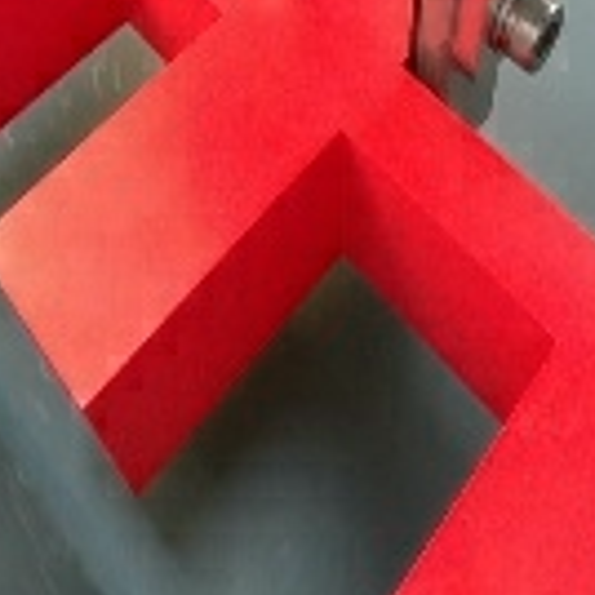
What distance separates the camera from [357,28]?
0.137 m

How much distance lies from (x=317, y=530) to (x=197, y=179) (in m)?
0.061

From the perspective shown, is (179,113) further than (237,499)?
No

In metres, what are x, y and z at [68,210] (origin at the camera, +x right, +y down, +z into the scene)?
(-0.039, -0.012, 0.122)

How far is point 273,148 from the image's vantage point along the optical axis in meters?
0.126

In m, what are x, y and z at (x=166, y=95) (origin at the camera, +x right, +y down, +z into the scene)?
(-0.025, -0.029, 0.131)

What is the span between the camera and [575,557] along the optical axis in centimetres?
9.7

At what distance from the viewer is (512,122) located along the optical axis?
0.182m

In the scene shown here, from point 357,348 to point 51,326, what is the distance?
7.1 centimetres

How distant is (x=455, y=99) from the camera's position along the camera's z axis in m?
0.136

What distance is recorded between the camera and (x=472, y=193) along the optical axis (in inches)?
4.77

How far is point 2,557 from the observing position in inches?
5.28

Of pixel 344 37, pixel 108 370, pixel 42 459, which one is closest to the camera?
pixel 108 370

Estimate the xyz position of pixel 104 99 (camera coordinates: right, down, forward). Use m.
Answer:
(-0.053, -0.041, 0.193)

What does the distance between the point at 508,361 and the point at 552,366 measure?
0.015 m

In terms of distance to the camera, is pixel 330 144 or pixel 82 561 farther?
pixel 82 561

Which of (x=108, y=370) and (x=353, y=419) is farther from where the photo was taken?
(x=353, y=419)

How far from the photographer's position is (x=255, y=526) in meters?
0.148

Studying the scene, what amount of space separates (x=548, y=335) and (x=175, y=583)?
83 mm

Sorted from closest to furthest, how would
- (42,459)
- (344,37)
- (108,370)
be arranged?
(108,370), (344,37), (42,459)

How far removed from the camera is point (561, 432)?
0.104 meters

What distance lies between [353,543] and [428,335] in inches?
1.41
